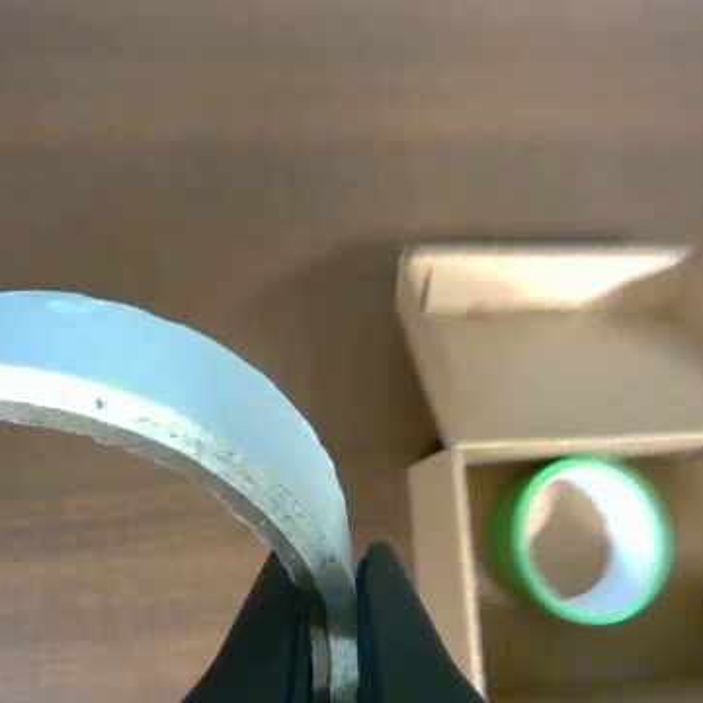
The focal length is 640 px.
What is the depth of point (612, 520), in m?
0.392
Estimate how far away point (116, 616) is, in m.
0.364
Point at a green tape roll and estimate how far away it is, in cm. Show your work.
Position in the image: (625, 500)
Opposite edges: (548, 610), (620, 465)
Apparent size = √((620 − 548)² + (610 − 465)²) = 162 px
True size ≈ 9.3 cm
Distance from the camera = focal length × true size ÷ apparent size = 640 × 9.3 ÷ 162 = 36.7 cm
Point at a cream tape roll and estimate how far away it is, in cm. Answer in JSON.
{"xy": [49, 360], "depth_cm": 6.8}
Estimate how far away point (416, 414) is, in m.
0.415
